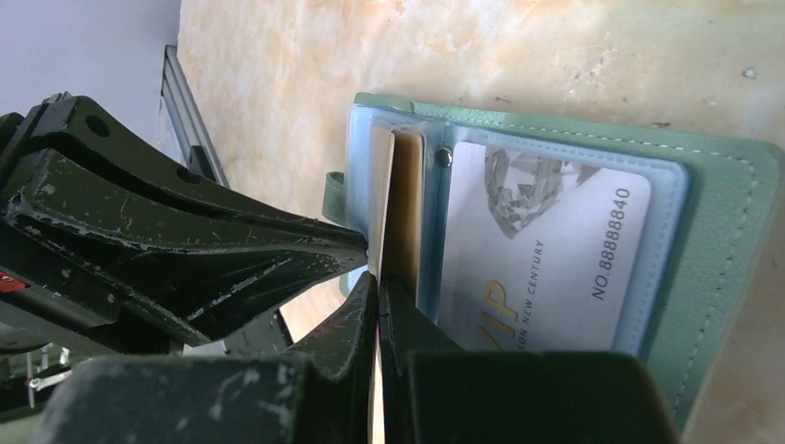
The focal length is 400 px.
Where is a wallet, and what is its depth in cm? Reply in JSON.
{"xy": [704, 178], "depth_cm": 8.0}
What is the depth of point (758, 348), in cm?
8.6
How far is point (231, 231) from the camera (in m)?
0.150
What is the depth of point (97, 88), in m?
0.529
